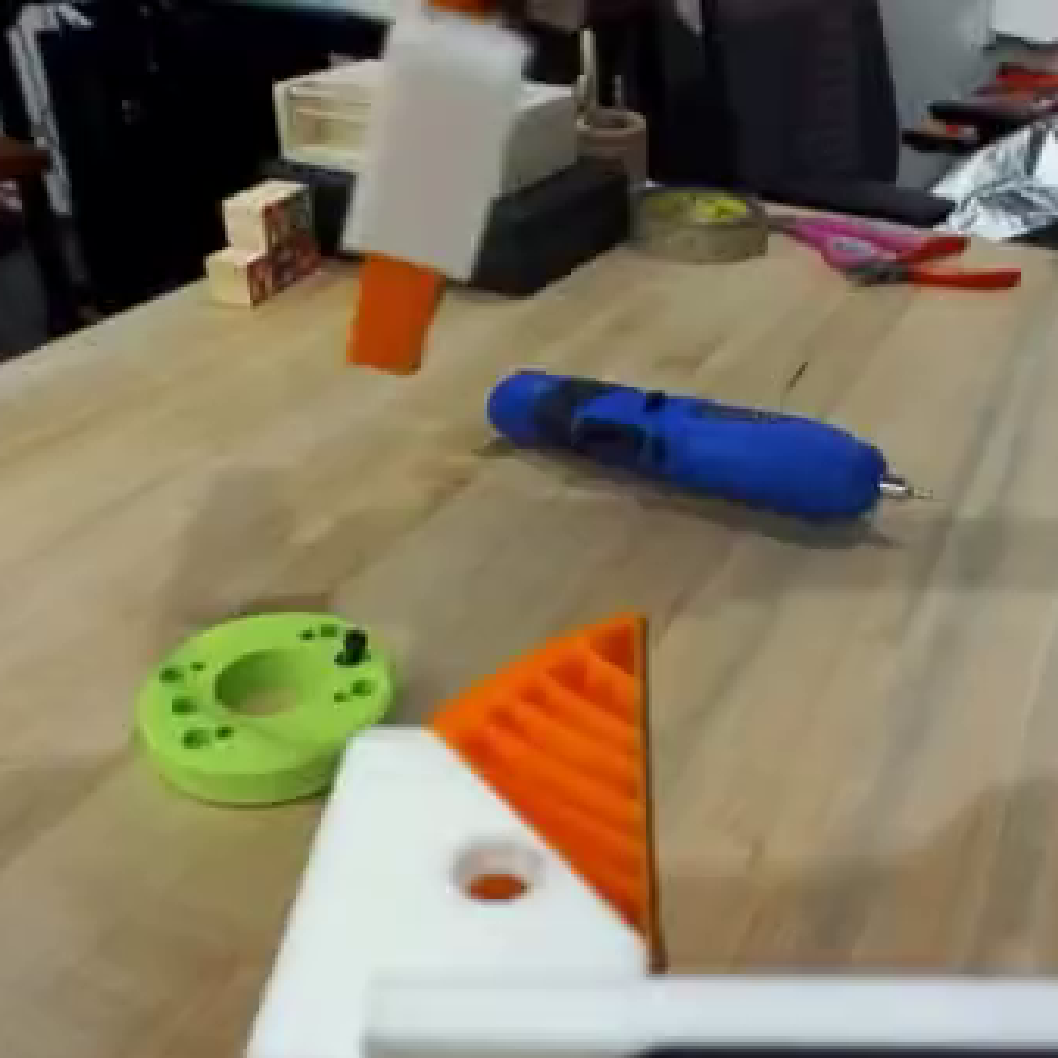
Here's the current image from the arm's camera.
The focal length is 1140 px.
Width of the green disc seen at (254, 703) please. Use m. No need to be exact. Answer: ~0.08 meters
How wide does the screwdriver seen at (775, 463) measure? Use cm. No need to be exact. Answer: ~4 centimeters
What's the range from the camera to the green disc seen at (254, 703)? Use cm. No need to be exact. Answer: ~42 centimeters
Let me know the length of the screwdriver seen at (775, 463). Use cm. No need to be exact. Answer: ~22 centimeters
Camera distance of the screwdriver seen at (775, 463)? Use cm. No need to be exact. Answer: ~53 centimeters
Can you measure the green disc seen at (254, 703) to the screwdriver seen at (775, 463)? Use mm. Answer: ~252 millimeters
